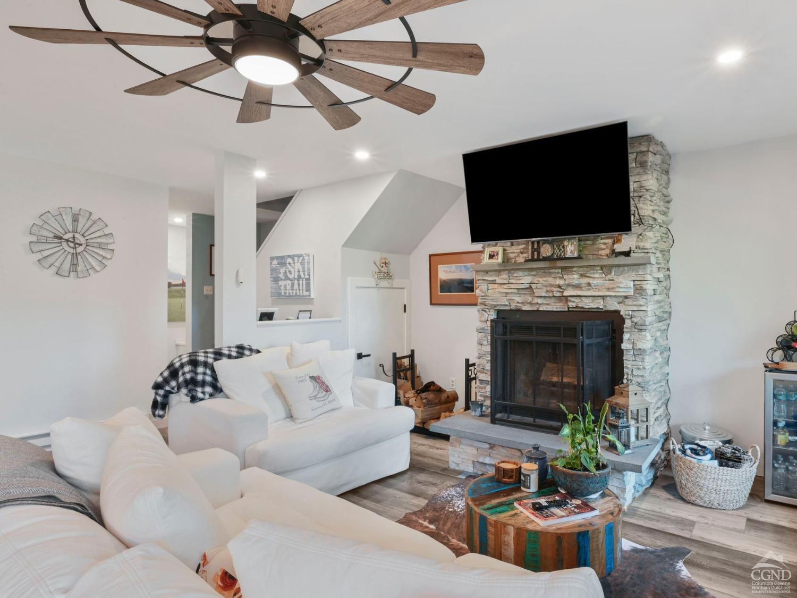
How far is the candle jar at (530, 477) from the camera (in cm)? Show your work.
Edges: (529, 462), (529, 492)
Real size ≈ 13.7 cm
Apparent size = 492 - 462 = 30 px
Focal length ≈ 470 px
Depth = focal length × real size / apparent size = 470 × 13.7 / 30 = 214.6 cm
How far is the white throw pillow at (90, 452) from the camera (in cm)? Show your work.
Edges: (61, 476), (135, 407)
Real size ≈ 30.2 cm
Apparent size = √((135 - 61)² + (476 - 407)²) = 101 px
Depth = focal length × real size / apparent size = 470 × 30.2 / 101 = 140.5 cm
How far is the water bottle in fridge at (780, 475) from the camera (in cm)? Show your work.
Edges: (779, 454), (779, 491)
Real size ≈ 23.5 cm
Apparent size = 491 - 454 = 37 px
Depth = focal length × real size / apparent size = 470 × 23.5 / 37 = 298.5 cm
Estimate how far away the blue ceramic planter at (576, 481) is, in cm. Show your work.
Edges: (551, 476), (610, 479)
Real size ≈ 25.3 cm
Apparent size = √((610 - 551)² + (479 - 476)²) = 59 px
Depth = focal length × real size / apparent size = 470 × 25.3 / 59 = 201.5 cm
